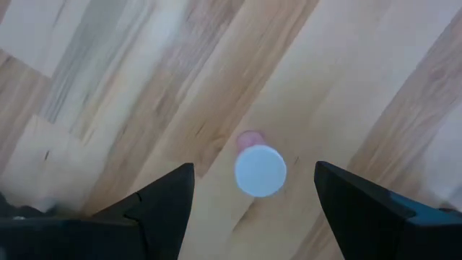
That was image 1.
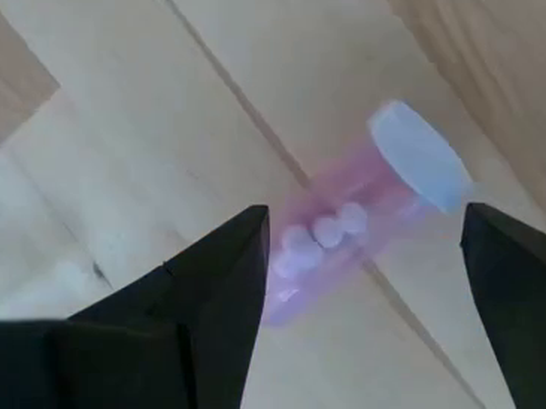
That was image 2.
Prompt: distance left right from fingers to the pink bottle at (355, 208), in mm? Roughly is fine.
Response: Close to 2 millimeters to the left.

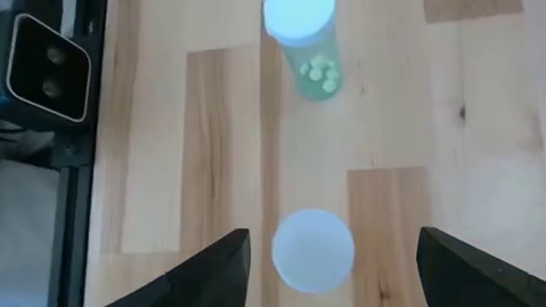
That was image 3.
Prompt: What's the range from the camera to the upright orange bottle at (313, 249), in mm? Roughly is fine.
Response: I'd say 116 millimeters.

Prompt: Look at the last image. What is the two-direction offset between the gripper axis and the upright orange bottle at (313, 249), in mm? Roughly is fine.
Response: Move the gripper 7 millimeters to the left and 5 millimeters down.

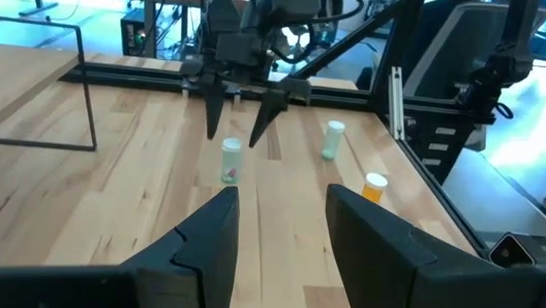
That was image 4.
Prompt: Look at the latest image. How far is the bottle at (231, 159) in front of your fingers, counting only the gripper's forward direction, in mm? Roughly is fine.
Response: About 318 millimeters.

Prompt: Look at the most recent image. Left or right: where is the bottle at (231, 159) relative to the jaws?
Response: The answer is left.

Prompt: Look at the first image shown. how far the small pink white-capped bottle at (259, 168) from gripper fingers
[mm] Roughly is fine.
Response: 11 millimeters, roughly.

